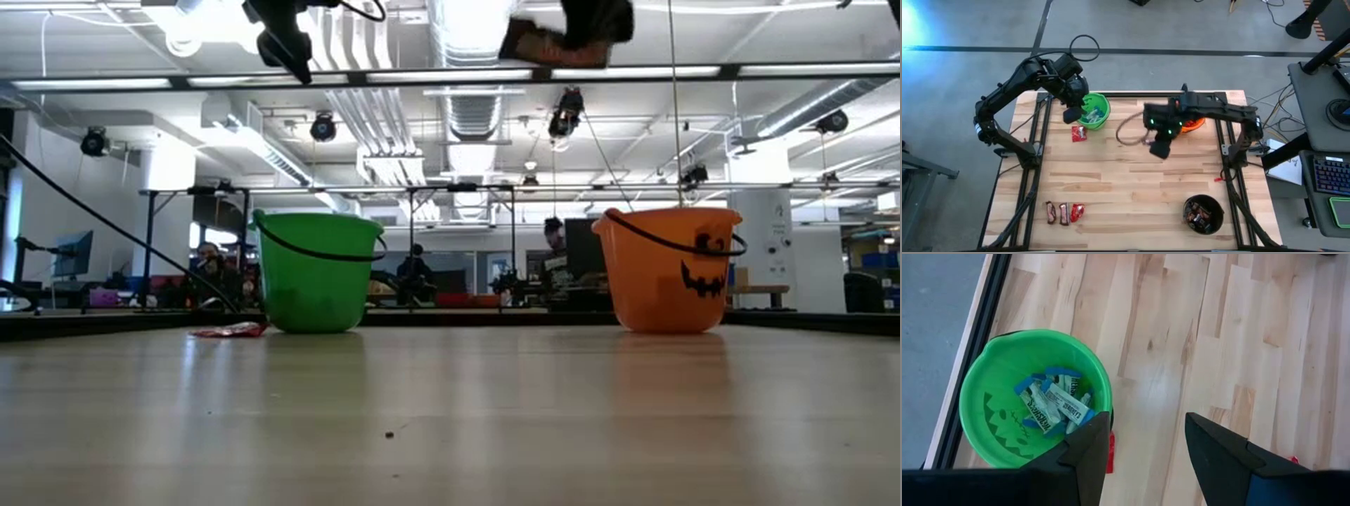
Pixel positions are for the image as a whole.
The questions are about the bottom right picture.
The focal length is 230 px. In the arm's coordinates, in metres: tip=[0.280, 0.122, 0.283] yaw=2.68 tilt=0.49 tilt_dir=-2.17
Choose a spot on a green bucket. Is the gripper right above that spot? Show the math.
Green bucket: at (1035, 394)
Going straight down, the gripper lands at: (1122, 415)
Error right in the image ~ -0.128 m
Error up in the image ~ 0.031 m
Image right, in the arm's axes = (cos(yaw), sin(yaw)) = (cos(2.68), sin(2.68)) = (-0.895, 0.445)
Image up, in the arm's axes = (-sin(yaw), cos(yaw)) = (-0.445, -0.895)
Move = error right * image right + error up * image up = -0.128 * (-0.895, 0.445) + 0.031 * (-0.445, -0.895) = (0.101, -0.085) m
New position = tip + move = (0.280, 0.122) + (0.101, -0.085) = (0.381, 0.037) m
Distance to move = sqrt(0.101**2 + (-0.085)**2) = 0.132 m
Lined up (within 0.02 m)? 0.132 >= 0.02, so no
